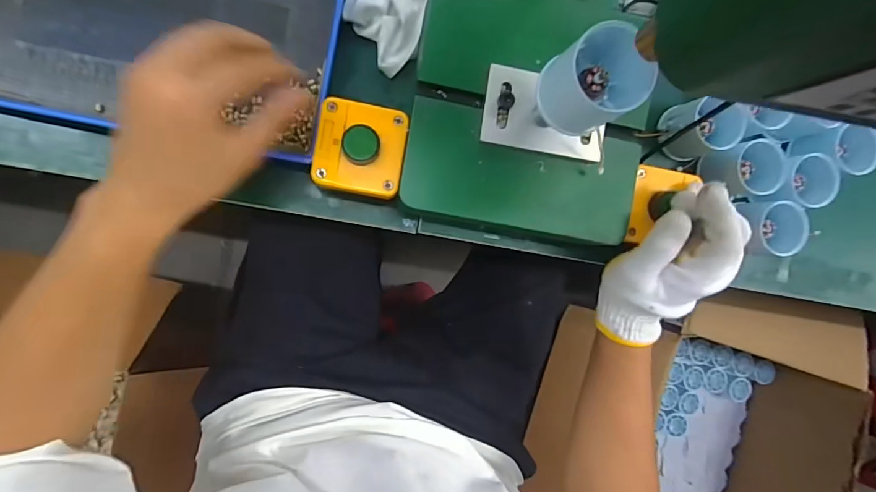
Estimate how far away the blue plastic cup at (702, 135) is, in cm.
41.5
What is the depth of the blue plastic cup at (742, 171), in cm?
41.8
